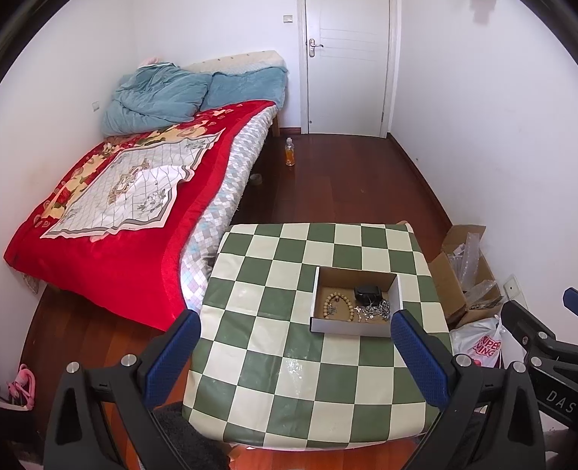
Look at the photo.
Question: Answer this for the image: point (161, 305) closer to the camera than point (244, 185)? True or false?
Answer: true

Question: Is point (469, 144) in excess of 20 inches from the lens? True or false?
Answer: true

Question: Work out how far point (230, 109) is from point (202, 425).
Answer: 74.3 inches

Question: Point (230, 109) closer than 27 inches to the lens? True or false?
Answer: false

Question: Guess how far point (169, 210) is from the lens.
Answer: 25.6 inches

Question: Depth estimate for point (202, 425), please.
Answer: 11.9 inches

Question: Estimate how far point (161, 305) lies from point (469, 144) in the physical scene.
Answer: 60.9 inches

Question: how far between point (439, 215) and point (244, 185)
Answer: 49.1 inches

